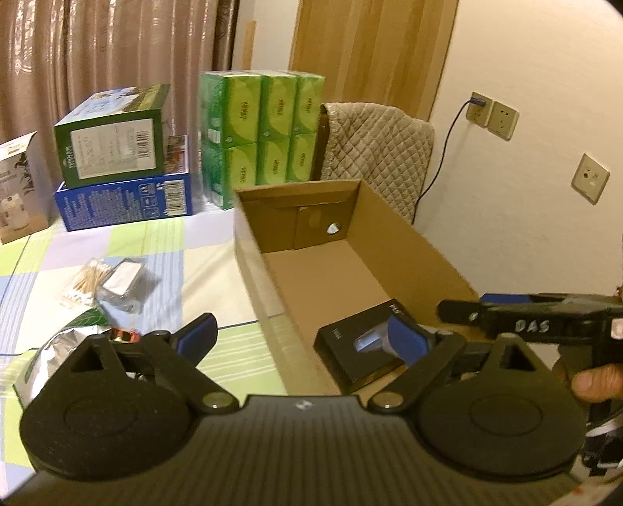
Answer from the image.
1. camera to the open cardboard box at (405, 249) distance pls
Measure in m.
~0.400 m
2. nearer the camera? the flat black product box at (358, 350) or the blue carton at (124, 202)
the flat black product box
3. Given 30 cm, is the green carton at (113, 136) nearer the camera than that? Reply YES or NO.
NO
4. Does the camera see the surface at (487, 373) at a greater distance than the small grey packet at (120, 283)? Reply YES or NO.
NO
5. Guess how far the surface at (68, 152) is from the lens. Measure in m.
~0.357 m
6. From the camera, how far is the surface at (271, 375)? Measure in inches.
~13.0 in
